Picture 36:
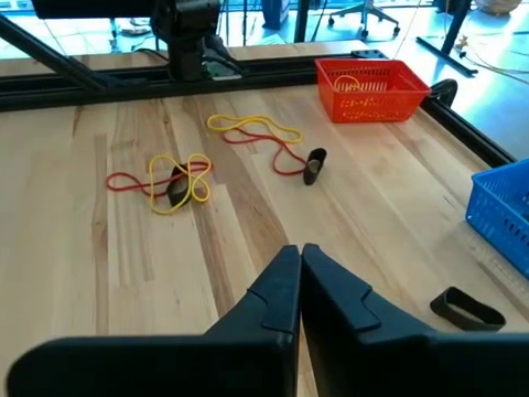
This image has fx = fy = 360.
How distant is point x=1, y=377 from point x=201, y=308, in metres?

about 0.149 meters

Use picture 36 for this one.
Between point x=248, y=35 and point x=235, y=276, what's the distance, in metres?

about 3.003 meters

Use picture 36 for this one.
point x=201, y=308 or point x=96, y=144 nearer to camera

point x=201, y=308

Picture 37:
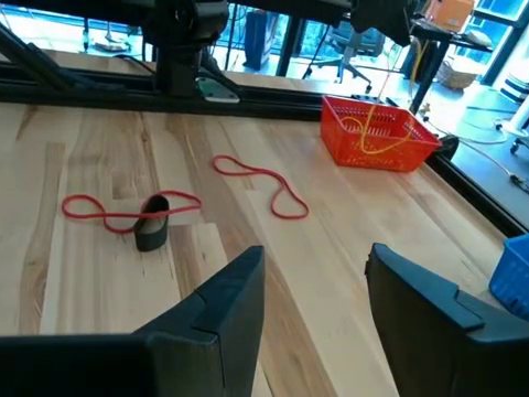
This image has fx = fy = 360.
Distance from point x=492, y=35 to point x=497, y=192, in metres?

about 3.046 meters

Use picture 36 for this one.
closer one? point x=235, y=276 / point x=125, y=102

point x=235, y=276

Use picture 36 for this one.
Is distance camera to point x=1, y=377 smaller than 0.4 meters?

yes

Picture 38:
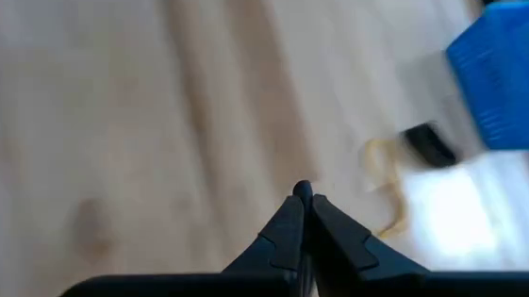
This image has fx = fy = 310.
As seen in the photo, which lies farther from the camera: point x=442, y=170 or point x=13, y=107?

point x=442, y=170

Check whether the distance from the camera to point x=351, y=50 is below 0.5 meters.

yes

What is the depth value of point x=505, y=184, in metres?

about 0.318 meters

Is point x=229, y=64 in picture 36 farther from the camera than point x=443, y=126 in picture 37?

no

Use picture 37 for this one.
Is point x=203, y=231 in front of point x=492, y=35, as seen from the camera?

yes

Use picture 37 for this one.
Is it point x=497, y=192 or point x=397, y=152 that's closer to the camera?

point x=397, y=152

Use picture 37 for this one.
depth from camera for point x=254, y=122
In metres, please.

about 0.533 meters

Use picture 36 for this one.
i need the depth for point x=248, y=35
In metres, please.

about 2.975 meters

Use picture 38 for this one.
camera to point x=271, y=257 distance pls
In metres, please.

about 0.061 meters

